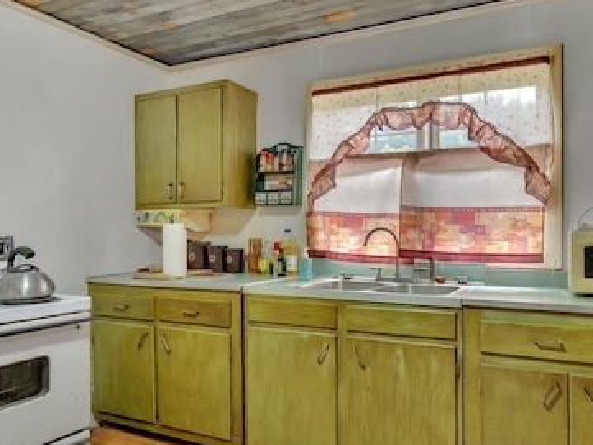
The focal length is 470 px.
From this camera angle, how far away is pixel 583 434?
1.68m

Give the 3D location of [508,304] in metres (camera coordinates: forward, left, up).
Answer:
(1.84, -0.88, -0.34)

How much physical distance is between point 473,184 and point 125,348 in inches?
89.1

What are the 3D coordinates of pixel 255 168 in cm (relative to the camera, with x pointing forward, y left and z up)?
(334, 26, 37)

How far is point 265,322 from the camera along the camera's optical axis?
2484mm

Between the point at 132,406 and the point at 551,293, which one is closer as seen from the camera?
the point at 551,293

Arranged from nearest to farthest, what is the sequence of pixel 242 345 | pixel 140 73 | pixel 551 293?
pixel 551 293, pixel 242 345, pixel 140 73

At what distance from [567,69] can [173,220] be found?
2.56 m

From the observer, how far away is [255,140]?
11.0 ft

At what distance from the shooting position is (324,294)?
2308mm

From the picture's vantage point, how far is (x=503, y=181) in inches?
95.7

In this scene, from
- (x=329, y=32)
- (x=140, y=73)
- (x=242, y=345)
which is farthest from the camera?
(x=140, y=73)

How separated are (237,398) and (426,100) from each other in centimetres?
195

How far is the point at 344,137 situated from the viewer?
9.57 feet

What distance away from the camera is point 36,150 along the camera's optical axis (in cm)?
295

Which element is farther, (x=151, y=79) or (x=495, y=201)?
(x=151, y=79)

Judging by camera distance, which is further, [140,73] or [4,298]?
[140,73]

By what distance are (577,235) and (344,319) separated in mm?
1131

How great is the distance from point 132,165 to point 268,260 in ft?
3.98

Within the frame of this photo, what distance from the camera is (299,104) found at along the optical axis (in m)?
3.19

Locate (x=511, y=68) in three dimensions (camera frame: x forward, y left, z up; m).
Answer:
(2.41, -1.15, 0.82)

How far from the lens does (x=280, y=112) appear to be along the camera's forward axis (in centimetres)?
328

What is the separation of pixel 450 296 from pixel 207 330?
1354mm
